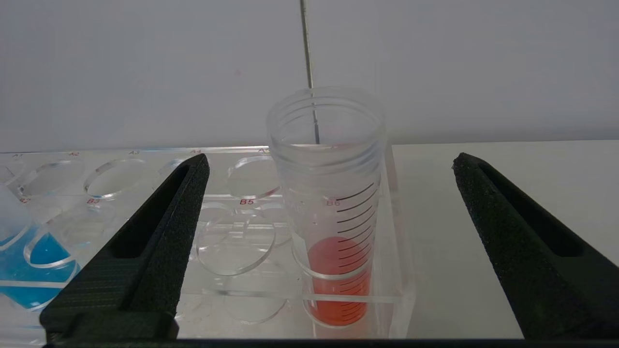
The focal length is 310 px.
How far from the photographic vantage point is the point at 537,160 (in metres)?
0.259

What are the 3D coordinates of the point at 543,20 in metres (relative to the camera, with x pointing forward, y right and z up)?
(0.212, 0.163, 0.104)

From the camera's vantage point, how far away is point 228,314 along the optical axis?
7.00 inches

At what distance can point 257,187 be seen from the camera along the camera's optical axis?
25.1 centimetres

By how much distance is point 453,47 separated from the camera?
227 mm

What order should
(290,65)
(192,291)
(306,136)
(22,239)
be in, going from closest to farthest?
(22,239), (192,291), (290,65), (306,136)

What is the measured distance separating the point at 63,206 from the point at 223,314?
183mm

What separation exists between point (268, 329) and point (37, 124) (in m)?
0.309

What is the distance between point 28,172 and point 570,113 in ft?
1.650

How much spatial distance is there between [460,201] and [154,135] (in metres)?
0.278

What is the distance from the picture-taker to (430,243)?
0.688 ft

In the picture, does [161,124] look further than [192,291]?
Yes

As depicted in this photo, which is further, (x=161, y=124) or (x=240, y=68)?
(x=161, y=124)

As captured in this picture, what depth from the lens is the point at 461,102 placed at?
0.254 metres

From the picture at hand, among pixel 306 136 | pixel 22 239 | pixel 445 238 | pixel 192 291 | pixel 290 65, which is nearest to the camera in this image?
pixel 22 239

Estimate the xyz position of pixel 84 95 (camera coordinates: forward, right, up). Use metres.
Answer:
(0.278, -0.200, 0.068)

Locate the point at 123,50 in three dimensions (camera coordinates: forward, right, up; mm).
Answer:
(247, -147, 97)

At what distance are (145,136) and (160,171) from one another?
49 millimetres

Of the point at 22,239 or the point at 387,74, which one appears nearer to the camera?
the point at 22,239

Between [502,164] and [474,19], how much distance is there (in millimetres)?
120

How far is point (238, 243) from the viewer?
20.8cm

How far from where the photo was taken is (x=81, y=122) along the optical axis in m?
0.298

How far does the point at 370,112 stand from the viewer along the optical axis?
26.6 cm
